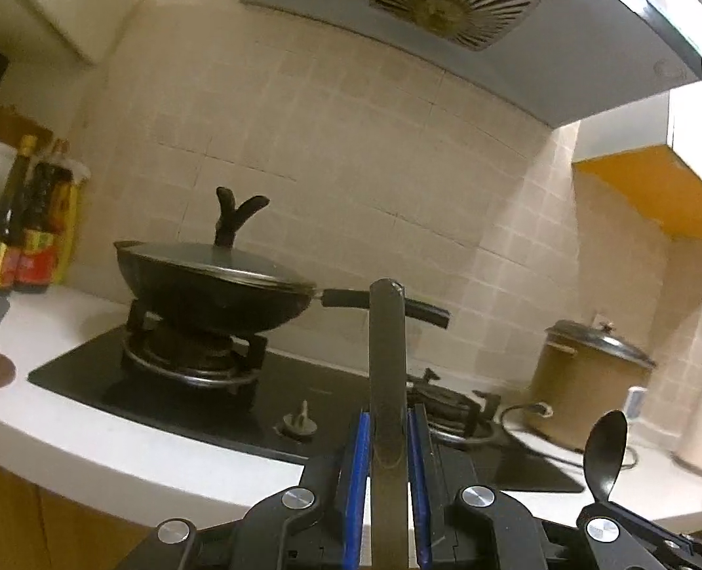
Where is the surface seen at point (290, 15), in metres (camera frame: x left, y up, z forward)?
(0.161, 0.652, 0.810)

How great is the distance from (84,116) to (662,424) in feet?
5.925

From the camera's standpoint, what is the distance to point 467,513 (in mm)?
69

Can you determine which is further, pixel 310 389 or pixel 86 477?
pixel 310 389

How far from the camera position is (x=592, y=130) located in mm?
908

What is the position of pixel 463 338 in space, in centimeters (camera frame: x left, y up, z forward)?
(-27.1, -12.8, 94.7)

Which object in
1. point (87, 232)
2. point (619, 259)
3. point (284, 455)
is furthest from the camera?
point (619, 259)

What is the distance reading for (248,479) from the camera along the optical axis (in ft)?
1.035

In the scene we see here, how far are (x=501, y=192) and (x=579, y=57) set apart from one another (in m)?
0.397

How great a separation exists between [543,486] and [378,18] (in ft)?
3.175

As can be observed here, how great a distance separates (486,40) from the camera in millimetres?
743

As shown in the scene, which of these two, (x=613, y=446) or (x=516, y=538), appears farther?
(x=613, y=446)

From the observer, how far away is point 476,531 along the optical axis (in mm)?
66

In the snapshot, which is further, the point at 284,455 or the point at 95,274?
the point at 95,274

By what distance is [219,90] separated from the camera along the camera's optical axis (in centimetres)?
80.2

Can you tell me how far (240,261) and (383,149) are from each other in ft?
1.685

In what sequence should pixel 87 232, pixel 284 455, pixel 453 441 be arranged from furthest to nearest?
pixel 87 232
pixel 453 441
pixel 284 455

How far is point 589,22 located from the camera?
527 mm

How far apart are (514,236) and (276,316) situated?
2.224 feet

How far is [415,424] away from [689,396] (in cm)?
134.0

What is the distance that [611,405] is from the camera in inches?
24.98

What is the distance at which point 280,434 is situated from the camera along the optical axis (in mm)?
419

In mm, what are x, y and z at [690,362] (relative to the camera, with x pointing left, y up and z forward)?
(-1034, -215, 896)
